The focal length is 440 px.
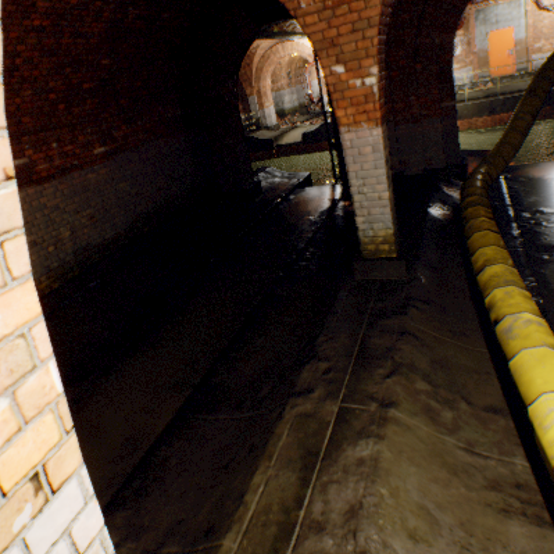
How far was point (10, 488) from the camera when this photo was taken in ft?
2.86

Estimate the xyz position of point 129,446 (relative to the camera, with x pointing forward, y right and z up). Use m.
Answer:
(4.45, -1.44, -1.60)

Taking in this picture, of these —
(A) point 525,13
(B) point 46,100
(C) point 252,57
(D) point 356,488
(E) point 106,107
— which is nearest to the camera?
(D) point 356,488

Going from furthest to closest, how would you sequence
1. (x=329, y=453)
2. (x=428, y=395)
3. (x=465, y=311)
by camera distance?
1. (x=465, y=311)
2. (x=428, y=395)
3. (x=329, y=453)

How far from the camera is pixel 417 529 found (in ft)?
9.52

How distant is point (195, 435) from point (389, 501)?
1897 millimetres

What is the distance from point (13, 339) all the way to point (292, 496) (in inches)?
104

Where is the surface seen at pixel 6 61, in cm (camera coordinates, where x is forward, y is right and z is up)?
(532, -359, 285)

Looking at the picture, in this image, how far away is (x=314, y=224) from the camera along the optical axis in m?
9.37

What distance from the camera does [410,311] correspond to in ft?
15.6

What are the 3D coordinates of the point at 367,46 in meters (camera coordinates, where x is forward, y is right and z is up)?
(4.35, 0.91, 2.38)

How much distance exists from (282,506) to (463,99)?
71.7 feet

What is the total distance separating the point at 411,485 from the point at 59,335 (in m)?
5.06

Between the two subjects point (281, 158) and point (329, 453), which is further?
point (281, 158)

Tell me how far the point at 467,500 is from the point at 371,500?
667mm

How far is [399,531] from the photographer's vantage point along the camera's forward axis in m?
2.85

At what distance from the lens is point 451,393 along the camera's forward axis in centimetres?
394

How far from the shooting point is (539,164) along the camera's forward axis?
10.1m

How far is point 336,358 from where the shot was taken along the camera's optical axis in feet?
14.0

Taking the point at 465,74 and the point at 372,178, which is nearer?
the point at 372,178

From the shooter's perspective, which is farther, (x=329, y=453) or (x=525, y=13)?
(x=525, y=13)

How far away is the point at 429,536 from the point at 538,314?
2.09 meters

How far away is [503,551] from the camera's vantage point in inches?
113
